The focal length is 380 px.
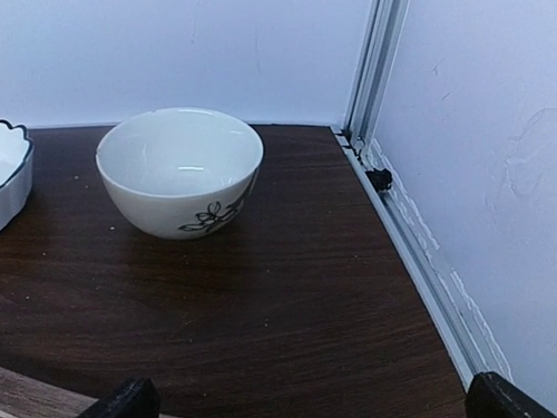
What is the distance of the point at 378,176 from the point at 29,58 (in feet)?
1.388

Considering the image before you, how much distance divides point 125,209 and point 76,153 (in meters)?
0.163

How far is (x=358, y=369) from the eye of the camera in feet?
0.684

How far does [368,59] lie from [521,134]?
0.236 m

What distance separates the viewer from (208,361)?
0.203m

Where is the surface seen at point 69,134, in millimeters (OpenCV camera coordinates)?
(-231, -80, 369)

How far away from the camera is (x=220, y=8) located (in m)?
0.361

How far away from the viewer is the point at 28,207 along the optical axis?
276 millimetres

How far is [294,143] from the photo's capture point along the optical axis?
0.403m

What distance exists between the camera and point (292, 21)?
38.3cm

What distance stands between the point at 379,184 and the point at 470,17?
0.202m

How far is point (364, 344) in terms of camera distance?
222mm

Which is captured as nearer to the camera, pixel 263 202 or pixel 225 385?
pixel 225 385

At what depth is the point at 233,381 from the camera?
195 millimetres

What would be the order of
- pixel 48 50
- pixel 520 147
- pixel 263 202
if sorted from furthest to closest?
pixel 48 50
pixel 263 202
pixel 520 147

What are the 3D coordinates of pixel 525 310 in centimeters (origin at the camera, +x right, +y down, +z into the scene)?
(17.4, 7.4, 22.3)

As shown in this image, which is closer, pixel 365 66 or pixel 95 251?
pixel 95 251

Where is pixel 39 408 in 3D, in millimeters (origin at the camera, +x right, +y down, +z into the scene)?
(-118, 96, 142)

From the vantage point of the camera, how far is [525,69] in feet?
0.706

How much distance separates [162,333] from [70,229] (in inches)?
4.78

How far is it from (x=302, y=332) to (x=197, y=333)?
6.4 cm

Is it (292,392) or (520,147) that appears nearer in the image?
(292,392)

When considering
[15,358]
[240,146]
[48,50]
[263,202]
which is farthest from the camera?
[48,50]
